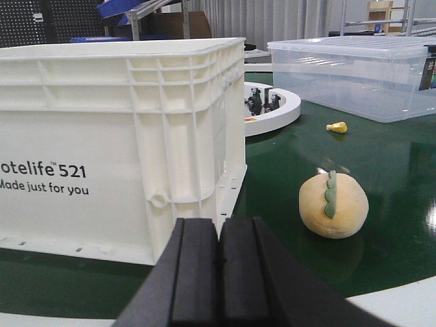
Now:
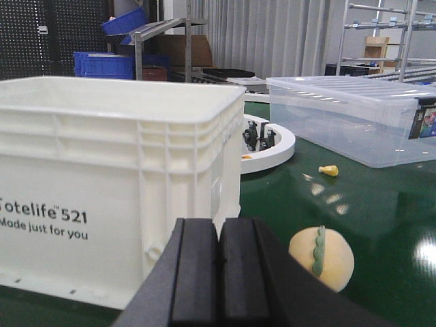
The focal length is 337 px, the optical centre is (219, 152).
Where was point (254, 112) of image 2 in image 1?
[257, 81]
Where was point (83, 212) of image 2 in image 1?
[81, 166]
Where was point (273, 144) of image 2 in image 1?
[278, 107]
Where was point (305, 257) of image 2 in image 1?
[316, 199]
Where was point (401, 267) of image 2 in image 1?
[417, 210]
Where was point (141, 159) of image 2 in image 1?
[134, 100]
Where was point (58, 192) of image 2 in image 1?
[53, 146]
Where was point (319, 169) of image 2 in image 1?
[327, 127]
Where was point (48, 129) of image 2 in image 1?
[35, 77]
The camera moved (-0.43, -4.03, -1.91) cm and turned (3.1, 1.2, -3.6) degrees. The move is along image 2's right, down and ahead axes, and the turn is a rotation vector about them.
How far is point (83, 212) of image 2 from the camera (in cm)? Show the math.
Same point in image 1: (81, 166)
Lens distortion: small
With the camera's turn undone = (81, 166) rotated by (-3.1, -1.2, 3.6) degrees = (71, 175)
Disparity in y = 175 - 212 = -37 px
Pixels from centre = 175 - 152 = 23 px
Depth = (focal length * move down - pixels from centre * move ahead) / disparity = (337 * (-4.03) - 23 * (-1.91)) / (-37) = (-1358.11 - (-43.93)) / (-37) = -1314.18 / (-37) = 35.5 cm
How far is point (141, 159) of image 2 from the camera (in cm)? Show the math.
Same point in image 1: (134, 100)
Lens distortion: small
With the camera's turn undone = (134, 100) rotated by (-3.1, -1.2, 3.6) degrees = (130, 113)
Disparity in y = 113 - 159 = -46 px
Pixels from centre = 113 - 152 = -39 px
Depth = (focal length * move down - pixels from centre * move ahead) / disparity = (337 * (-4.03) - (-39) * (-1.91)) / (-46) = (-1358.11 - 74.49) / (-46) = -1432.6 / (-46) = 31.1 cm
